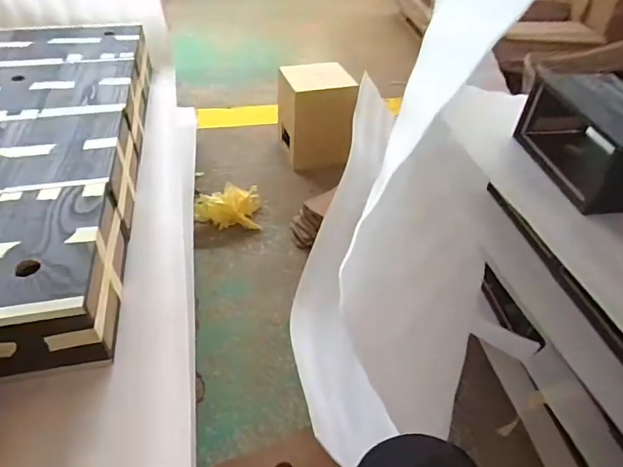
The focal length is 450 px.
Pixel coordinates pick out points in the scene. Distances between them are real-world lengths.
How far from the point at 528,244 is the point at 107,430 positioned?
26.82 inches

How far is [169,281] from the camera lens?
624 millimetres

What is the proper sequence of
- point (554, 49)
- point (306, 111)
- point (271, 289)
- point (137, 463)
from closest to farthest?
point (137, 463) < point (271, 289) < point (306, 111) < point (554, 49)

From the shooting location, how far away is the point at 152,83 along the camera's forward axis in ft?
3.52

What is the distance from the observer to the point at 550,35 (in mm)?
2097

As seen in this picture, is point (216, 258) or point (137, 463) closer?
point (137, 463)

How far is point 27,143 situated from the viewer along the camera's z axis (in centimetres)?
67.9

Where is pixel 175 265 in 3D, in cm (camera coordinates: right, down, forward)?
(-19.7, 4.6, 64.6)

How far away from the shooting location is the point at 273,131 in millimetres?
1633

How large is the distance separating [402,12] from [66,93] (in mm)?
2212

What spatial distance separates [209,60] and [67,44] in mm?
1226

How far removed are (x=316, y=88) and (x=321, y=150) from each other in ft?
0.59

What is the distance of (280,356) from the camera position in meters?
0.98

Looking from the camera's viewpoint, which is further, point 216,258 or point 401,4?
point 401,4

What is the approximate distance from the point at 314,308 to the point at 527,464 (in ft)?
1.52

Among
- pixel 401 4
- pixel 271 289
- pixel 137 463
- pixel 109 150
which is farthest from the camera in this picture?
pixel 401 4

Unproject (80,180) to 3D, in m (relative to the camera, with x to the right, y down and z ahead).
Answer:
(-0.313, -0.071, 0.607)

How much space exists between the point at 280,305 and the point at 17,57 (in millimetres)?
772

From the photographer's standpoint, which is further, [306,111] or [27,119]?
[306,111]

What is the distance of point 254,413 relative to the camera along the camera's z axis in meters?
0.88

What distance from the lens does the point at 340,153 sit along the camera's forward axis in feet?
4.30

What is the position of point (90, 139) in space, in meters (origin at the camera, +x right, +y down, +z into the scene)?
(-0.340, -0.144, 0.688)

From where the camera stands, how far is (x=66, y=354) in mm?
495
